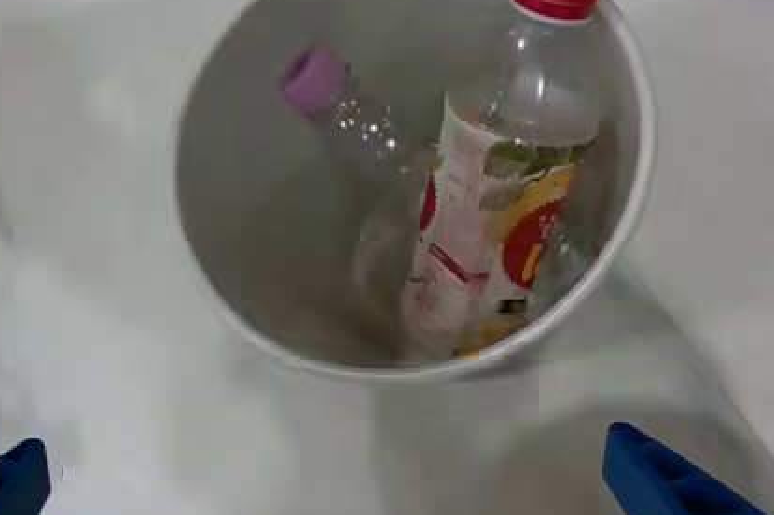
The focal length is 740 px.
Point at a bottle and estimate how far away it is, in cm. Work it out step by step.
Location: (508, 152)
Endpoints: (440, 133), (576, 164)
Size in the image = sqrt((576 - 440)^2 + (164 - 133)^2) = 139 px
Real size: about 5.9 cm
Depth = focal length * real size / size in the image = 740 * 5.9 / 139 = 31.4 cm
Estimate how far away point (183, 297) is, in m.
0.57
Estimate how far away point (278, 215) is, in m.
0.42
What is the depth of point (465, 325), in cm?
36.8
